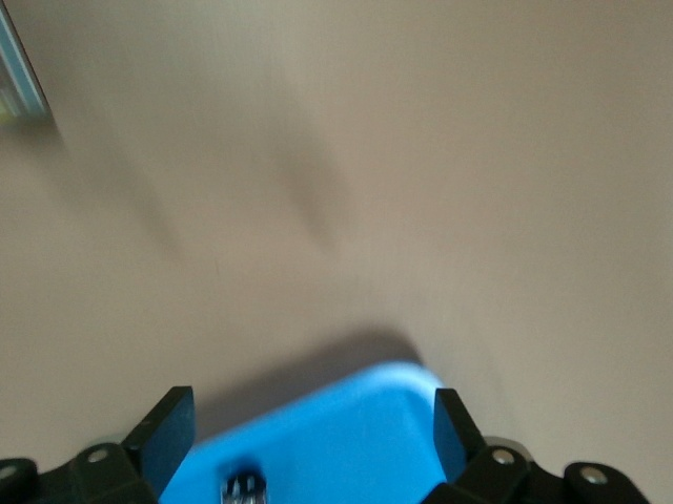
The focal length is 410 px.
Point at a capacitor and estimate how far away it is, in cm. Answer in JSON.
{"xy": [241, 489], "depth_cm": 26.4}
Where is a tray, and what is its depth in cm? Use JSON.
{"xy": [348, 431], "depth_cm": 28.3}
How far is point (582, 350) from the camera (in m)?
0.29
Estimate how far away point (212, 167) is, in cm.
24.2
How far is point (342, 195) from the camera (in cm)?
25.1
